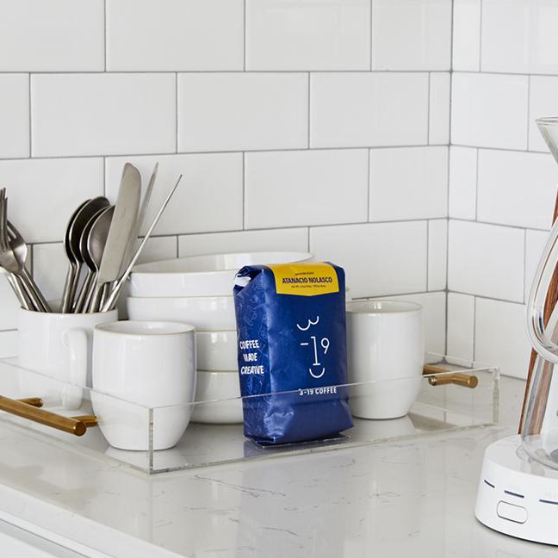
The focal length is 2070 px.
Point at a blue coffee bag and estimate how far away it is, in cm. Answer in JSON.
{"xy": [294, 352], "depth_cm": 170.4}
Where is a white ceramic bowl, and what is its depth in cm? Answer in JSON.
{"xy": [201, 272], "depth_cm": 178.4}
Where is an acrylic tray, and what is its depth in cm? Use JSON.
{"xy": [226, 441], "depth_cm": 172.1}
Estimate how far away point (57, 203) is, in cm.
180.3
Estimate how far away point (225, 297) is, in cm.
176.3
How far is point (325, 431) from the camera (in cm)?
171.9
